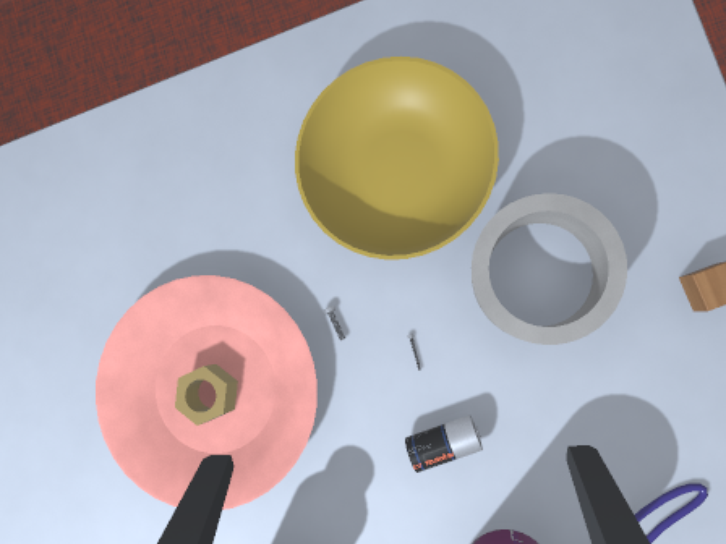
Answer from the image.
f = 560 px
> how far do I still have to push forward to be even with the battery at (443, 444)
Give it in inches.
7.0 inches
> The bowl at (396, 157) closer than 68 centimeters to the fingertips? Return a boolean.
True
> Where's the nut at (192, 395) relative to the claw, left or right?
Left
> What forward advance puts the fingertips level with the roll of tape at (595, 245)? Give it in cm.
24.0 centimeters
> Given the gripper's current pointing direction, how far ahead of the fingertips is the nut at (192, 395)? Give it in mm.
225 millimeters
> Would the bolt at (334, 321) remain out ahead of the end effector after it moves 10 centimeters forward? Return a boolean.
True
